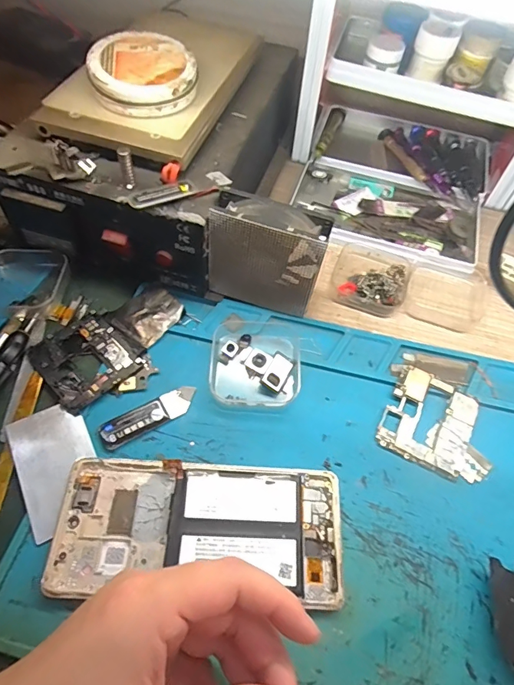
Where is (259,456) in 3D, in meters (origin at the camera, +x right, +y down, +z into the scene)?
(0.002, 0.075, 0.279)

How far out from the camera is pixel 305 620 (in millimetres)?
184

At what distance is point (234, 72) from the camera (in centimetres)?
34.5

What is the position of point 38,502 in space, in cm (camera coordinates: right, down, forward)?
(-13.1, 9.6, 25.4)

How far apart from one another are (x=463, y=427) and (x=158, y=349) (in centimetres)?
22.4

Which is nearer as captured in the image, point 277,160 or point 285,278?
point 285,278

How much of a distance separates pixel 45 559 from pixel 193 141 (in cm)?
27.7

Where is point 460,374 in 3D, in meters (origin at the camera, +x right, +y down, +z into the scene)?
(0.153, 0.024, 0.318)

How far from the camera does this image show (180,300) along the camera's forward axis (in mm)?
334

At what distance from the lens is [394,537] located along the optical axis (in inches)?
10.17

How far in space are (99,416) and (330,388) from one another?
6.39 inches

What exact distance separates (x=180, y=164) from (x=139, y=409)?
167 millimetres

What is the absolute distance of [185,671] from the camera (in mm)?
195

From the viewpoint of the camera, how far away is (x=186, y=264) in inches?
12.35

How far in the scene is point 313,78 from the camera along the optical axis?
0.375m

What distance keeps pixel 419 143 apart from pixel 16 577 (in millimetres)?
521

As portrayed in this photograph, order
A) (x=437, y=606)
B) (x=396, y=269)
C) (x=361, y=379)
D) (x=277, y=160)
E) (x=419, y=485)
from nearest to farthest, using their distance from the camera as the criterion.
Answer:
(x=437, y=606) < (x=419, y=485) < (x=361, y=379) < (x=396, y=269) < (x=277, y=160)

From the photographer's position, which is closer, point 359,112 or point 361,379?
point 361,379

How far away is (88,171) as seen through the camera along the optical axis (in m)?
0.286

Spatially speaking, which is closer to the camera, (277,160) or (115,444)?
(115,444)

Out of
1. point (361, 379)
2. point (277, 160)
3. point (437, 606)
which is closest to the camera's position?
point (437, 606)

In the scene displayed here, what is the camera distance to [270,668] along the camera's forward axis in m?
0.182
